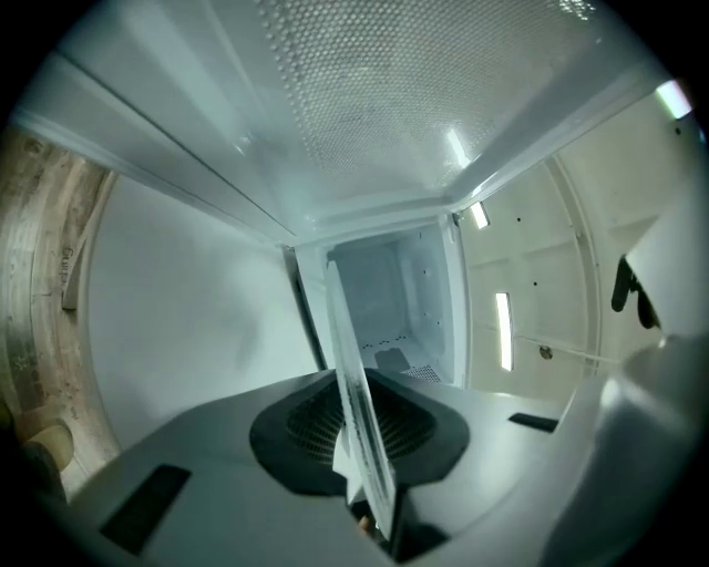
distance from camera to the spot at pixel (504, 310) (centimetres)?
The spot at pixel (504, 310) sits about 179.6 centimeters away.
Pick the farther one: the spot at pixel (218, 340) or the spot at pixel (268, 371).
The spot at pixel (268, 371) lies farther out.
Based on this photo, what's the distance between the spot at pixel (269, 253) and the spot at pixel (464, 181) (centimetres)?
They're about 21.4 centimeters apart.
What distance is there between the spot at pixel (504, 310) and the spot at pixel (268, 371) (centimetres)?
Around 271.0 centimeters.
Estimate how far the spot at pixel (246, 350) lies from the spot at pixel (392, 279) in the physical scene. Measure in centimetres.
It's about 41.0 centimeters.
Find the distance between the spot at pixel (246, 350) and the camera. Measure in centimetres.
Roughly 10.9 centimeters from the viewpoint.
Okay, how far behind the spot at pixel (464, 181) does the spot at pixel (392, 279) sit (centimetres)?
About 34.9 centimeters.
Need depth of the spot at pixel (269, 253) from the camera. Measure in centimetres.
It's roughly 18.4 centimeters from the lens.
